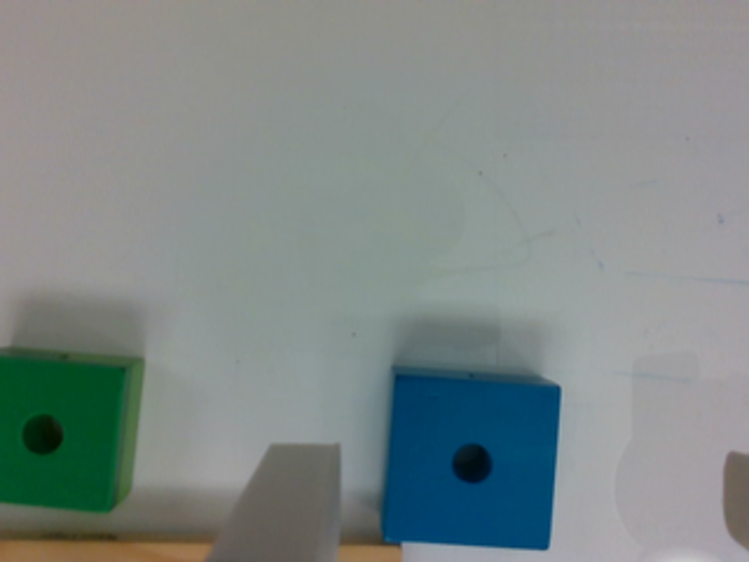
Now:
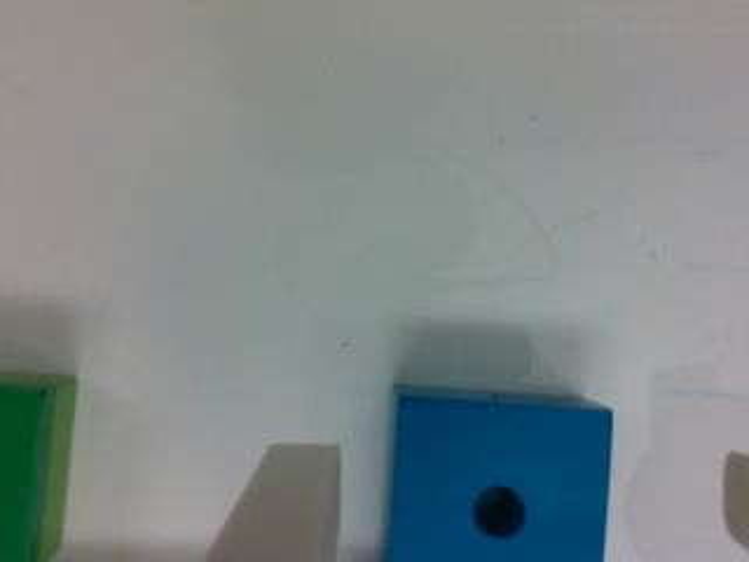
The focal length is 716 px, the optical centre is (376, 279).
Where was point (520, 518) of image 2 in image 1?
[488, 468]
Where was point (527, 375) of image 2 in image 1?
[499, 359]
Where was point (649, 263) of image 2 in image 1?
[598, 269]
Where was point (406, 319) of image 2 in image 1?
[402, 314]
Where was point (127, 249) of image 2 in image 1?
[182, 257]
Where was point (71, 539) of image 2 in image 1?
[139, 484]
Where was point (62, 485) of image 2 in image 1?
[133, 442]
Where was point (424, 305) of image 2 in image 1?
[417, 302]
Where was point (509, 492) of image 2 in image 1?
[480, 448]
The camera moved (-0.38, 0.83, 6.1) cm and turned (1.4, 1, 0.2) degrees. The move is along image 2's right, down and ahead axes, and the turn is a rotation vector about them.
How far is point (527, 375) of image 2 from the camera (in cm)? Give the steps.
Match in image 1: (499, 359)
Lens distortion: small
Without the rotation = (499, 359) rotated by (-1.4, -1, -0.2) degrees = (487, 376)
Parallax in x = 487 - 527 = -40 px
Pixels from centre = 487 - 376 = 111 px
Depth = (focal length * move right - pixels from centre * move ahead) / parallax = (716 * (-0.38) - 111 * 6.1) / (-40) = (-272.08 - 677.1) / (-40) = -949.18 / (-40) = 23.7 cm
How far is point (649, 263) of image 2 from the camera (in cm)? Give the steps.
Match in image 1: (598, 269)
Lens distortion: small
Without the rotation = (598, 269) rotated by (-1.4, -1, -0.2) degrees = (584, 286)
Parallax in x = 584 - 649 = -65 px
Pixels from centre = 584 - 376 = 208 px
Depth = (focal length * move right - pixels from centre * move ahead) / parallax = (716 * (-0.38) - 208 * 6.1) / (-65) = (-272.08 - 1268.8) / (-65) = -1540.88 / (-65) = 23.7 cm
